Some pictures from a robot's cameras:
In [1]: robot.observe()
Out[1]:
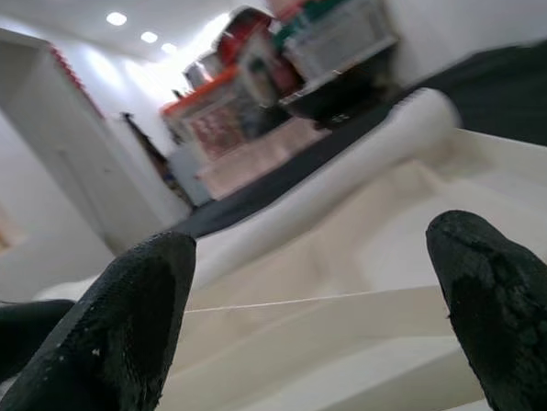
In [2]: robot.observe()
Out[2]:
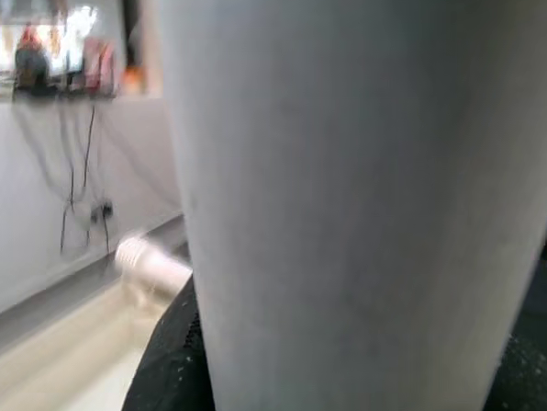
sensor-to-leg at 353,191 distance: 0.05 m
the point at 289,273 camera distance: 0.05 m
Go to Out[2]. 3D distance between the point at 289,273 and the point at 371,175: 0.02 m
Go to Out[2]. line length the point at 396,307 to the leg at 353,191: 0.02 m
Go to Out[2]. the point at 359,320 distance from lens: 0.05 m
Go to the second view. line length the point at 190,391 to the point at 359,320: 0.03 m
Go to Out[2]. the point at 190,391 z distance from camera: 0.06 m
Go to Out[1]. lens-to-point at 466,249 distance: 0.08 m
